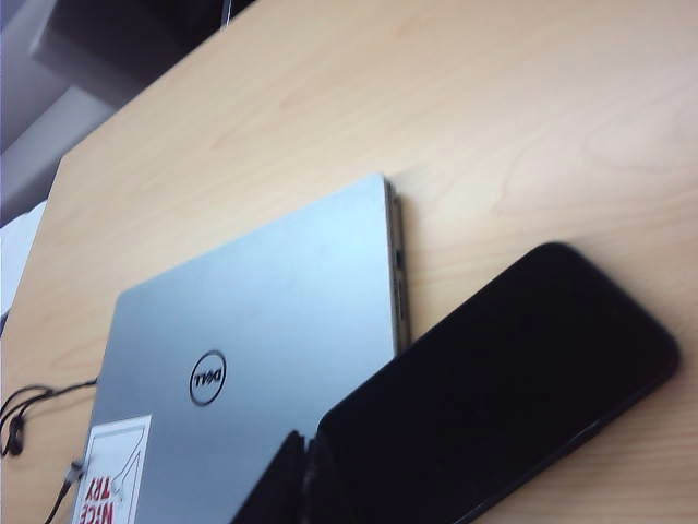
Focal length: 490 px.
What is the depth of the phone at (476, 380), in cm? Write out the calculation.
True span ≈ 7.8 cm
Endpoints: (435, 327), (543, 468)
Span in pixels = √((543 − 435)² + (468 − 327)²) = 178 px
Distance from the camera = focal length × true span / span in pixels = 490 × 7.8 / 178 = 21.5 cm
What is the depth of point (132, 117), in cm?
74.3
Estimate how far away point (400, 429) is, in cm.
23.8
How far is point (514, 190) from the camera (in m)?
0.287
